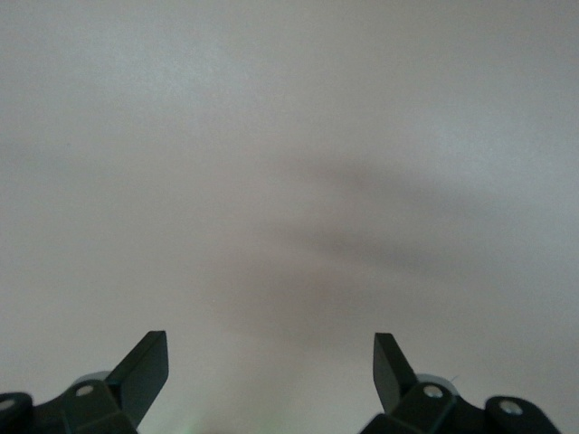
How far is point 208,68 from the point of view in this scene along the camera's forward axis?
0.48 metres

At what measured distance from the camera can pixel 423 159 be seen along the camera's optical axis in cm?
49.9

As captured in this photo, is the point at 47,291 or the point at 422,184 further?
the point at 47,291

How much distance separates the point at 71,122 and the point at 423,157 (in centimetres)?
51.5

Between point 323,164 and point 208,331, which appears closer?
point 323,164

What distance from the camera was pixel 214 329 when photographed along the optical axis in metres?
0.59

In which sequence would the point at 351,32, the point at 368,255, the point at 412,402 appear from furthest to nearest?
the point at 368,255, the point at 351,32, the point at 412,402

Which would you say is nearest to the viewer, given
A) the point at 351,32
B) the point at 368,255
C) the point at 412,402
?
the point at 412,402

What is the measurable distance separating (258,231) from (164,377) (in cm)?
40.3

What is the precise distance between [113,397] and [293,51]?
46.7cm

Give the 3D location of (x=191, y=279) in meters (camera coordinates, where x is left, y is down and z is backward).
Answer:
(0.164, 0.095, -0.571)

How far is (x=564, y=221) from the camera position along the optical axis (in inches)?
20.25

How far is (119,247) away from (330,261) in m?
0.34

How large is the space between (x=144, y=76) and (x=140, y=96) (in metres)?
0.03

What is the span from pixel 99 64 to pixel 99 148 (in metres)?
0.12

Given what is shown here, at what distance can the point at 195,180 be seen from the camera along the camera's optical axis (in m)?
0.53

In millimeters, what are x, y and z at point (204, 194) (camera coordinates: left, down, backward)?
(132, -41, -530)

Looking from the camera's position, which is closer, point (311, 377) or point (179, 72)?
point (179, 72)

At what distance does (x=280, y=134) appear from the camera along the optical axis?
499mm

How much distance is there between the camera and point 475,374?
58.4 cm

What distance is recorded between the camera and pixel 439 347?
576 mm

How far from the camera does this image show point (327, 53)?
0.47m

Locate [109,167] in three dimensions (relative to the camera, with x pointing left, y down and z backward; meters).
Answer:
(0.274, -0.082, -0.526)
